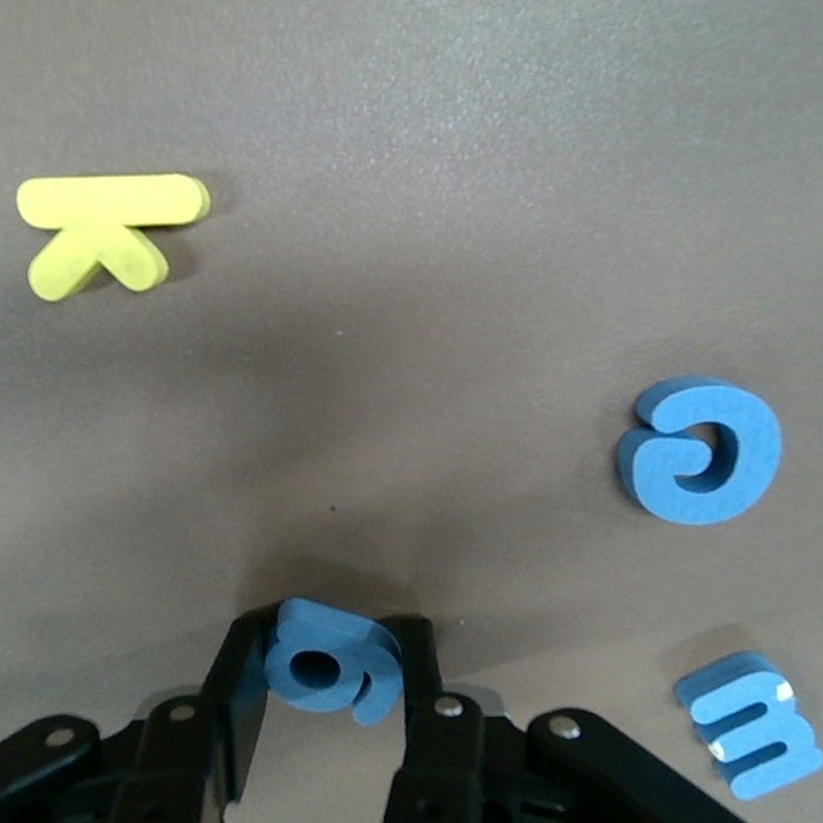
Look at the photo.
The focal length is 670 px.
Compute the depth of the blue curled letter at pixel (688, 484) in camera coordinates. (Unit: meters) 0.142
Not the length, the width: how wide is the blue curled letter at pixel (688, 484) (meters)? 0.029
